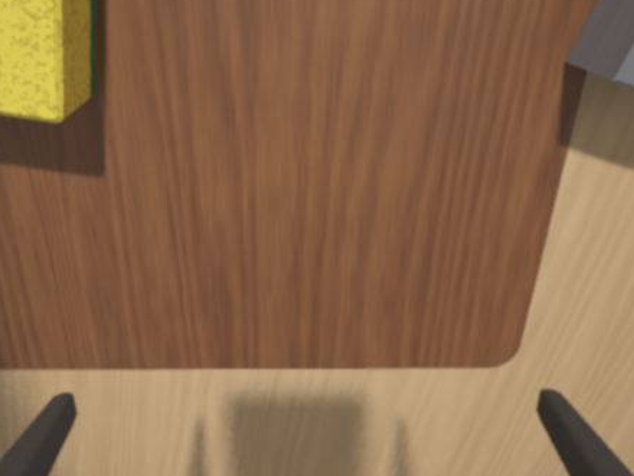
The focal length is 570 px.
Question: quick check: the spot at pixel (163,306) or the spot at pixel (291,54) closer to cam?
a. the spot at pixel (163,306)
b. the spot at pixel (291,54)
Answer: b

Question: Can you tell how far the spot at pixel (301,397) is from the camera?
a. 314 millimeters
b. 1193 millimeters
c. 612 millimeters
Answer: a

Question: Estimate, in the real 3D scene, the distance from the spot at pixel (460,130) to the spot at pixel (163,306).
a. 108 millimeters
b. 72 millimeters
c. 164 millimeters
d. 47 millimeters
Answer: c

